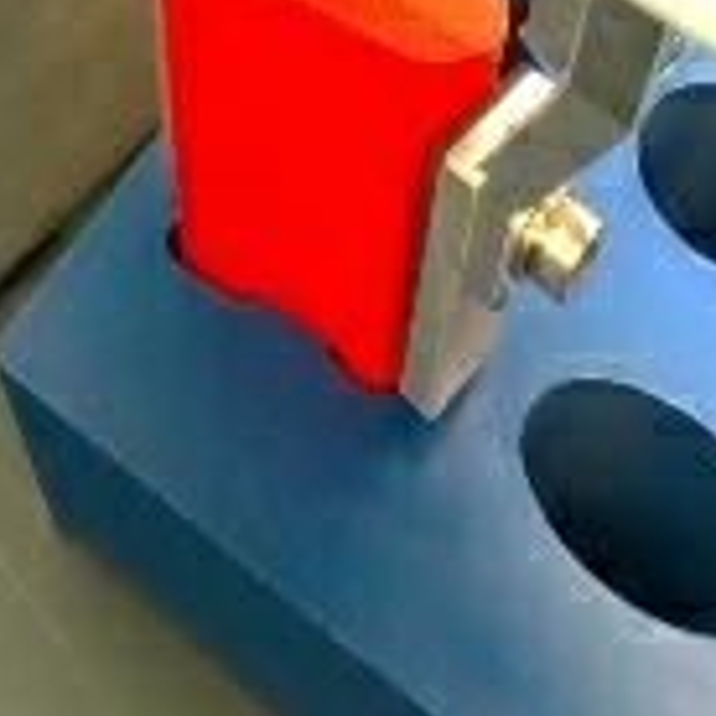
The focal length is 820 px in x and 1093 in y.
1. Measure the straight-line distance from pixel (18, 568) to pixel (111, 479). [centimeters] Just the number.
5.1
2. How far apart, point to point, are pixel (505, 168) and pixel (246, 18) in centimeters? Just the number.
4.2
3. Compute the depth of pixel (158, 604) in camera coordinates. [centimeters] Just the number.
17.2
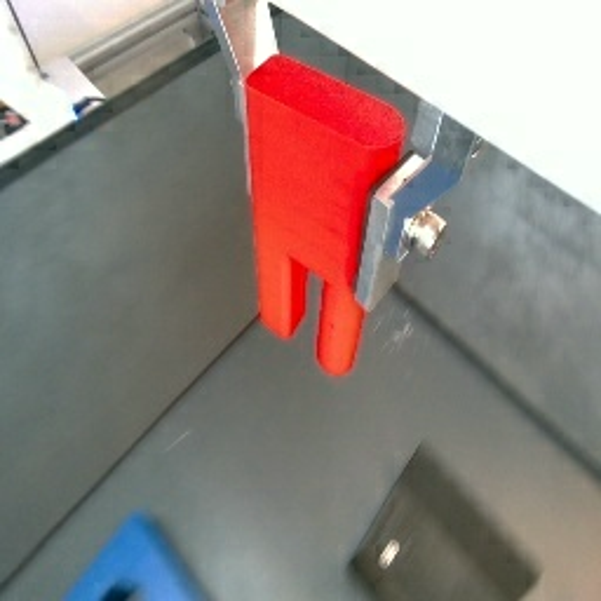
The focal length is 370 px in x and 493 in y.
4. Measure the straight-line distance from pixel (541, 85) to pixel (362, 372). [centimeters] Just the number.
36.7
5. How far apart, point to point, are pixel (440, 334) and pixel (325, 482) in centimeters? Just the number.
19.3
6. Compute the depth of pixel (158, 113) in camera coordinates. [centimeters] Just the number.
36.2
